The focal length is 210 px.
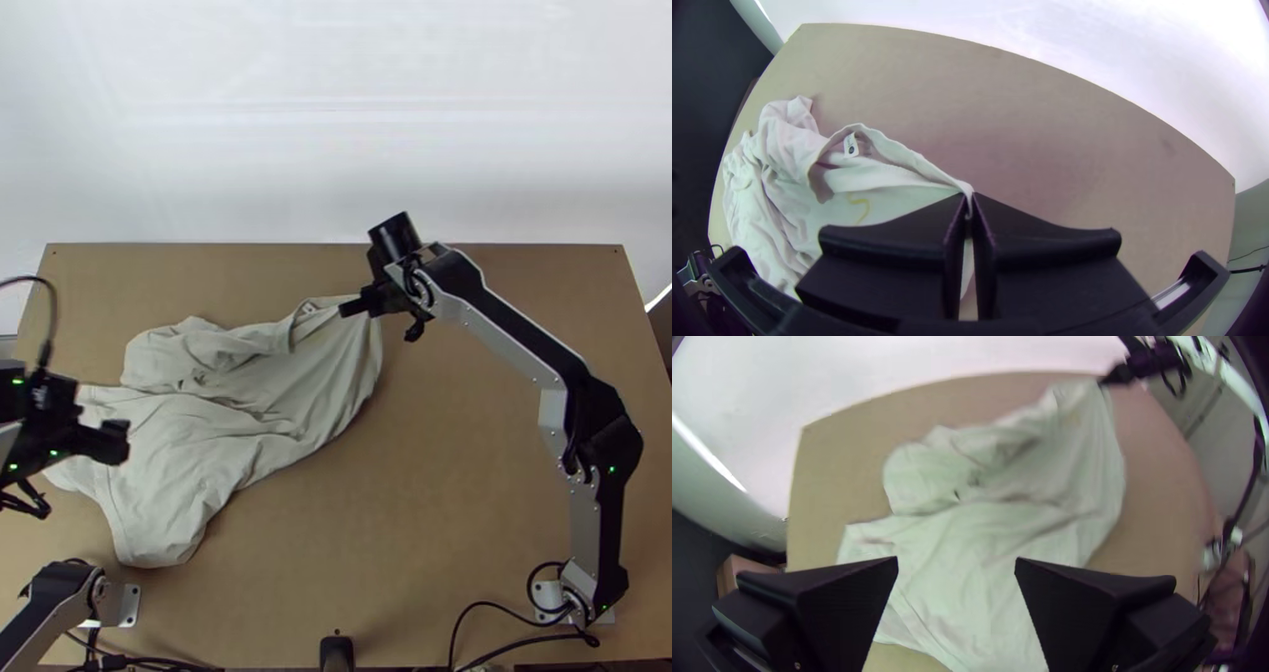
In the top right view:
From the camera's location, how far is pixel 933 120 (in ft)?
0.838

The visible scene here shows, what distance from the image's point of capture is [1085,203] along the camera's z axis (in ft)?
0.675

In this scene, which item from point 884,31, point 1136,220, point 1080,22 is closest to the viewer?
point 1136,220

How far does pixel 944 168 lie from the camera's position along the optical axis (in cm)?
23.2

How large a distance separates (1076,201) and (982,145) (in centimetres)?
12.4

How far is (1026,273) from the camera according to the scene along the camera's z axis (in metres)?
0.037

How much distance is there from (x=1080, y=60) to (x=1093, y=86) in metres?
0.043

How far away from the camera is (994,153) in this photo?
23.5 cm

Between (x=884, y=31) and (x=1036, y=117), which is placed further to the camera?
(x=884, y=31)

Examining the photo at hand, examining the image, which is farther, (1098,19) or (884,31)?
(884,31)

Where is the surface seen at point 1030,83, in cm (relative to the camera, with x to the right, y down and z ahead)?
(8.0, -7.8, 26.8)

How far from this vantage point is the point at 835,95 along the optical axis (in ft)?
0.937

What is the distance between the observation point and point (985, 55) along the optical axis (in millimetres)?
289

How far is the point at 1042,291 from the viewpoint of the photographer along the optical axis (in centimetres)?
3.2

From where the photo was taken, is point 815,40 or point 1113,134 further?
point 815,40

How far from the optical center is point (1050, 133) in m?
0.239

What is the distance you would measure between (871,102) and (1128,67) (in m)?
0.373

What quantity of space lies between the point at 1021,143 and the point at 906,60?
0.207 meters

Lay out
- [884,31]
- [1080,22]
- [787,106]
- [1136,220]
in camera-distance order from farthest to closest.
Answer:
1. [884,31]
2. [787,106]
3. [1080,22]
4. [1136,220]

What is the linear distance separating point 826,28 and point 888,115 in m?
0.356

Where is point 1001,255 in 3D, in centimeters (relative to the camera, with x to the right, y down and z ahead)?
(0.6, 2.2, 3.6)

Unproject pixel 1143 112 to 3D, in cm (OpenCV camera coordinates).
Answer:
(26.3, -4.6, 24.1)

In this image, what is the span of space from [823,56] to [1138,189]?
0.568 meters
